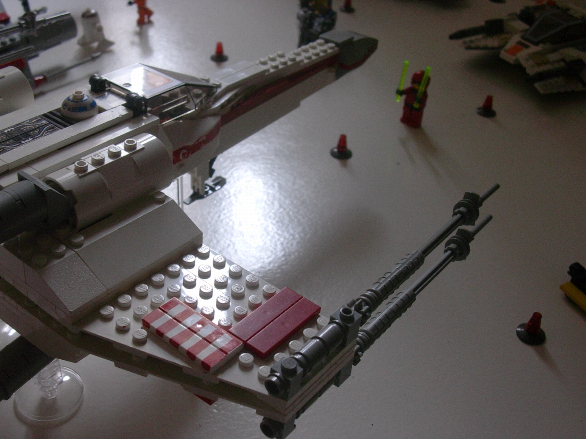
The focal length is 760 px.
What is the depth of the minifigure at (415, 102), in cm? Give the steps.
Opposite edges: (427, 67), (418, 127)
Real span ~ 4.8 cm
Span in pixels = sqrt((427 - 418)**2 + (127 - 67)**2) = 61 px
Distance from the camera = focal length * real span / span in pixels = 760 * 4.8 / 61 = 59.8 cm
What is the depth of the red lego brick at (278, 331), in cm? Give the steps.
Opposite edges: (252, 351), (313, 302)
Real span ~ 2.7 cm
Span in pixels = sqrt((313 - 252)**2 + (351 - 302)**2) = 78 px
Distance from the camera = focal length * real span / span in pixels = 760 * 2.7 / 78 = 26.3 cm
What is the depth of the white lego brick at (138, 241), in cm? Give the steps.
Opposite edges: (90, 269), (183, 211)
Real span ~ 4.0 cm
Span in pixels = sqrt((183 - 90)**2 + (269 - 211)**2) = 110 px
Distance from the camera = focal length * real span / span in pixels = 760 * 4.0 / 110 = 27.6 cm
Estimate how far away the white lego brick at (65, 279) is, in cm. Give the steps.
Opposite edges: (26, 261), (80, 315)
Real span ~ 2.6 cm
Span in pixels = sqrt((80 - 26)**2 + (315 - 261)**2) = 76 px
Distance from the camera = focal length * real span / span in pixels = 760 * 2.6 / 76 = 26.0 cm
